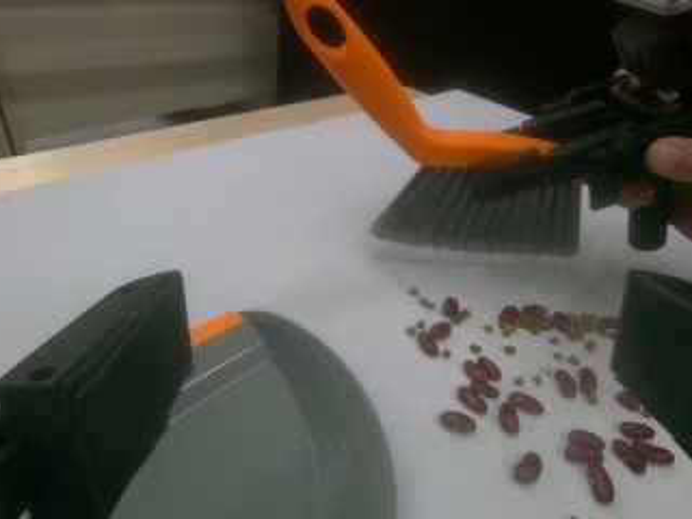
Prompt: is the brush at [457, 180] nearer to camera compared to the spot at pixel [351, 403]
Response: No.

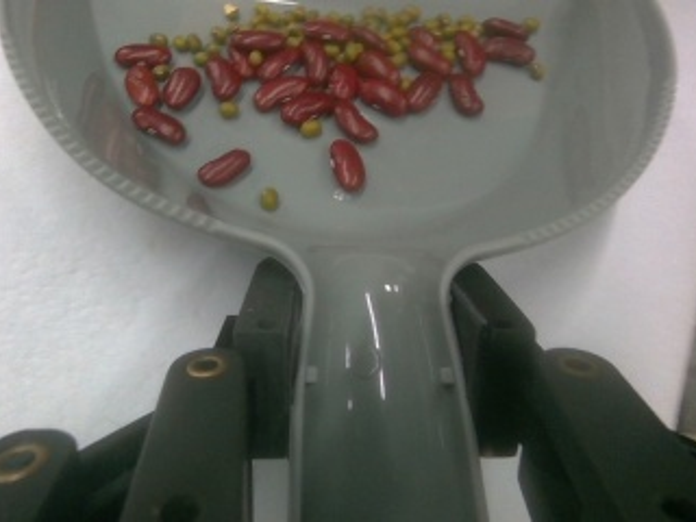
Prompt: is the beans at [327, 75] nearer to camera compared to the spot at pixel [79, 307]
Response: No.

